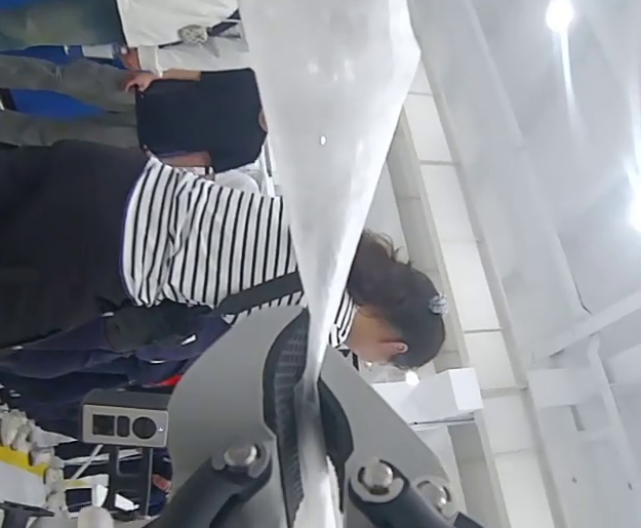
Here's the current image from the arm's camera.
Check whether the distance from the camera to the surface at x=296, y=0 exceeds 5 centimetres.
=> yes
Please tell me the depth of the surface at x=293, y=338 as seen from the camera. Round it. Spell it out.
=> eleven centimetres
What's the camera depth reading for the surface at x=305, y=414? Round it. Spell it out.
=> eleven centimetres
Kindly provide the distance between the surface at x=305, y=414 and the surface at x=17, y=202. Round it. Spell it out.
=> ninety-three centimetres
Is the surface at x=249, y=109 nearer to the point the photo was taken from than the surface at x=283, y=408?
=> no
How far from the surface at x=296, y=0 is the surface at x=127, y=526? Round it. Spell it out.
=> thirty centimetres
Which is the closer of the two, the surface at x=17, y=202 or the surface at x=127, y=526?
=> the surface at x=127, y=526
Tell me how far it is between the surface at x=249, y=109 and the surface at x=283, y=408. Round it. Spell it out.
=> one hundred ninety-two centimetres
